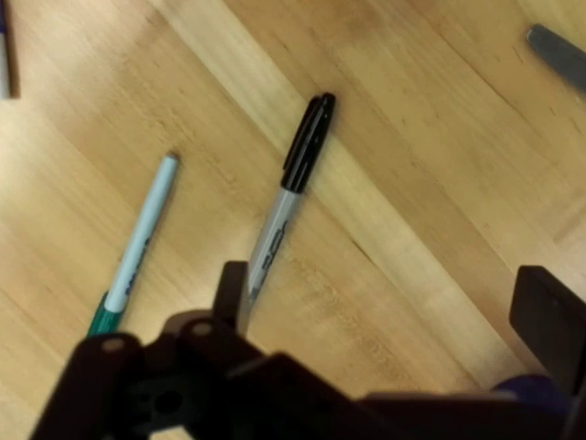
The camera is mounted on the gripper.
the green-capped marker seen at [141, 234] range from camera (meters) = 0.249
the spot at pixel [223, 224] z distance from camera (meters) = 0.258
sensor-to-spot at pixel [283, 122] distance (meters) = 0.246
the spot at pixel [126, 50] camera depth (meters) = 0.239
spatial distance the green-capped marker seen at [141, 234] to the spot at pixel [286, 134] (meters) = 0.090
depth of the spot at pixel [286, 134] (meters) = 0.247
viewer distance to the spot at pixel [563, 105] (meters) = 0.242
